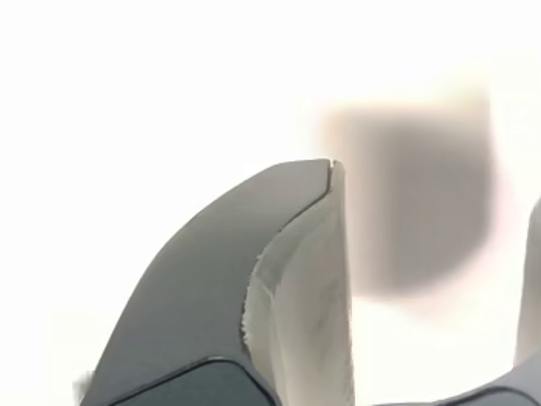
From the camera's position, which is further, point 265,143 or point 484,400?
point 265,143

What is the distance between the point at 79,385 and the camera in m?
0.295

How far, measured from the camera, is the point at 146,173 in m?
0.230

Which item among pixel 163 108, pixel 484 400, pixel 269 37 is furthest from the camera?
pixel 163 108

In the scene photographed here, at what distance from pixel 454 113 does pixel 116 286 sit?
0.513ft

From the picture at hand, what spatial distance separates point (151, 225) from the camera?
0.792ft

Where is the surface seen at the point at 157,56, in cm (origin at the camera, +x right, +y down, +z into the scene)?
(-3.7, -4.9, 20.7)

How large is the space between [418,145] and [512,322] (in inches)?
3.33

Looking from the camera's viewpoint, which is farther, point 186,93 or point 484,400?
point 186,93

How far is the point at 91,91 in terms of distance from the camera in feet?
0.718

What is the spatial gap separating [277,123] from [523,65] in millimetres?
83

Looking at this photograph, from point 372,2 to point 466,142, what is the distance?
0.055 metres

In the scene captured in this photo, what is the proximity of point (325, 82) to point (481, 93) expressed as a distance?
0.167 feet

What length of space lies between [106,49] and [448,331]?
16.5 centimetres

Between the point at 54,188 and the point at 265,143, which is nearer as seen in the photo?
the point at 265,143

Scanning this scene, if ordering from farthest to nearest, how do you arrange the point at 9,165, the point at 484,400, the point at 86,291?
1. the point at 86,291
2. the point at 9,165
3. the point at 484,400

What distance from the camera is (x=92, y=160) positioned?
0.764 feet

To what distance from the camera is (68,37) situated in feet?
0.693

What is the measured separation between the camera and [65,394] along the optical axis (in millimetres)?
301

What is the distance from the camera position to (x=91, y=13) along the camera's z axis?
205mm

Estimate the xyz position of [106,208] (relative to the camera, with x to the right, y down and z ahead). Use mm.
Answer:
(-63, 2, 242)

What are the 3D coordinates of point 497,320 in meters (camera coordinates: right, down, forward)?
(0.090, 0.047, 0.228)

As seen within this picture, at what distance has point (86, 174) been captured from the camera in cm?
23.7
